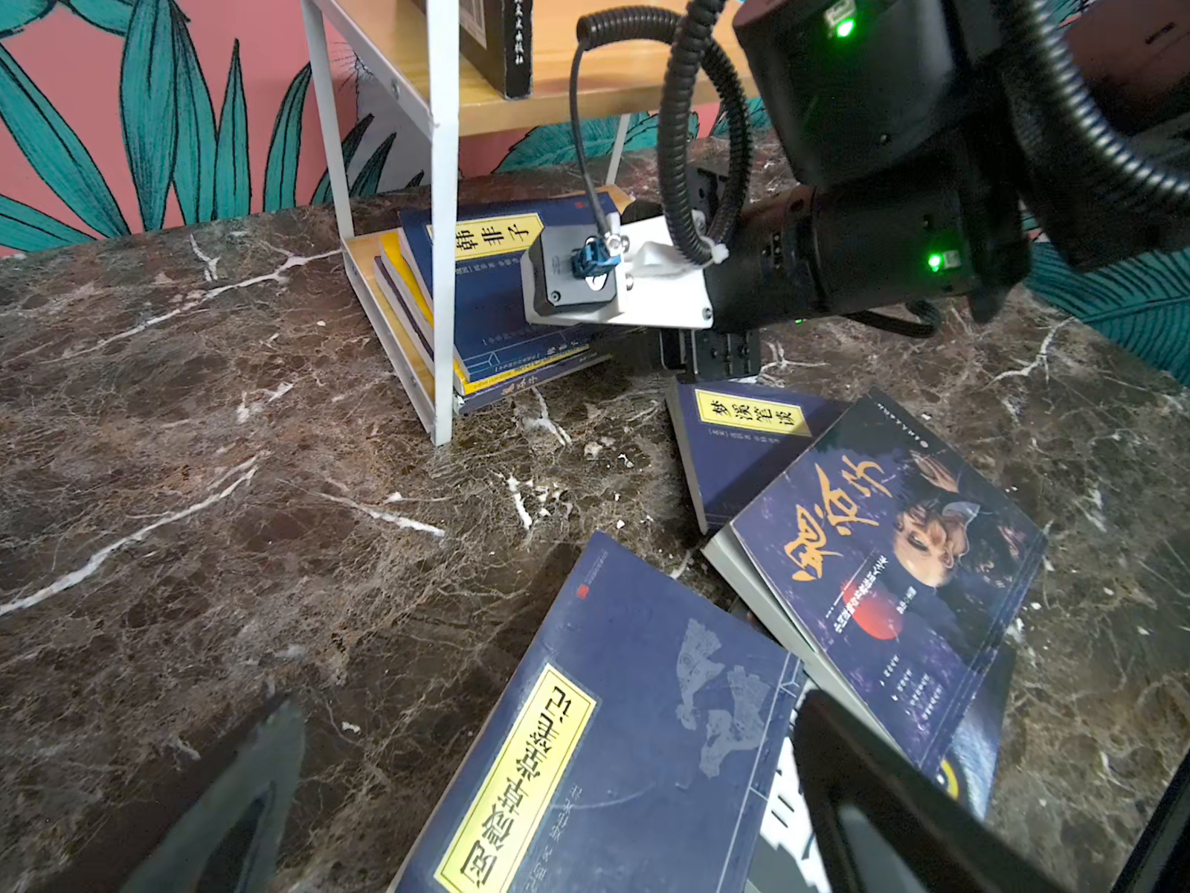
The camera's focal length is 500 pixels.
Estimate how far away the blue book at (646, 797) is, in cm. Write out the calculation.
Real size ≈ 12.9 cm
Edge pixels: (493, 709), (750, 857)
Size in pixels = √((750 - 493)² + (857 - 709)²) = 297 px
Depth = focal length · real size / size in pixels = 500 · 12.9 / 297 = 21.7 cm
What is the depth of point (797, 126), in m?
0.166
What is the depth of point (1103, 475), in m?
0.426
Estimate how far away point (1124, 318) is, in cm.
58.2
